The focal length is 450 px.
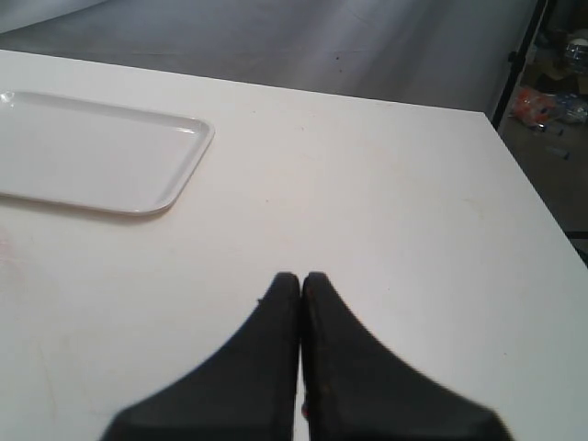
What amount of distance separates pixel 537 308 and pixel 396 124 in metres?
0.35

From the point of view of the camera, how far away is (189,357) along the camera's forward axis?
1.032 ft

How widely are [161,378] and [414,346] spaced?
18.6 cm

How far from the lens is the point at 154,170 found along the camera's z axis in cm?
49.4

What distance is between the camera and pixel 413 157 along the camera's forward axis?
1.968 ft

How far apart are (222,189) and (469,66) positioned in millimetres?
1099

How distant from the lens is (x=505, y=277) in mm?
426

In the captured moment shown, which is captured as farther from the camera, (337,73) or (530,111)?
(530,111)

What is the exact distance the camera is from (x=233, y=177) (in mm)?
504

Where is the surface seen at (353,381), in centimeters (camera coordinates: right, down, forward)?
(0.9, 2.6, 6.7)

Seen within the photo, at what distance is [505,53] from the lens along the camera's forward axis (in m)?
1.32

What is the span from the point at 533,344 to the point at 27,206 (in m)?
0.45

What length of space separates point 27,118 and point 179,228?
0.28 meters

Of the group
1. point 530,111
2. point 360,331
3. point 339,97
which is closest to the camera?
point 360,331

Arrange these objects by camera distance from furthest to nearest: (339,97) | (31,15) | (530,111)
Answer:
1. (530,111)
2. (31,15)
3. (339,97)

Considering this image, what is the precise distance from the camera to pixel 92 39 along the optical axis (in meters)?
1.28

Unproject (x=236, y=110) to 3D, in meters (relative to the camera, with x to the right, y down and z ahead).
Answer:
(-0.081, -0.131, 0.646)

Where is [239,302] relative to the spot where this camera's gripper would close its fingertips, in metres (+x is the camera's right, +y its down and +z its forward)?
(-0.044, 0.046, 0.240)

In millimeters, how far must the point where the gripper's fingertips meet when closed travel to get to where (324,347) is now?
42

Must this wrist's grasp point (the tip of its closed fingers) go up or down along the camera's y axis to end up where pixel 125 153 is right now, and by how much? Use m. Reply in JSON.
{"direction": "up", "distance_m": 0.089}

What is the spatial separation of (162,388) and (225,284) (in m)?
0.10

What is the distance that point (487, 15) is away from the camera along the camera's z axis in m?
1.25

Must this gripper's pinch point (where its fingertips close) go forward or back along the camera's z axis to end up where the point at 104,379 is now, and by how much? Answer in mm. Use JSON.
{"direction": "forward", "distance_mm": 174}

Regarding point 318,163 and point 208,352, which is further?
point 318,163

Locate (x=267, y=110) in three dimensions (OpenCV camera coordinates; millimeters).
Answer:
(-37, -134, 660)

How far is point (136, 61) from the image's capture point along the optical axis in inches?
52.00

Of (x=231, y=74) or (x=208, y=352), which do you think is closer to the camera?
(x=208, y=352)
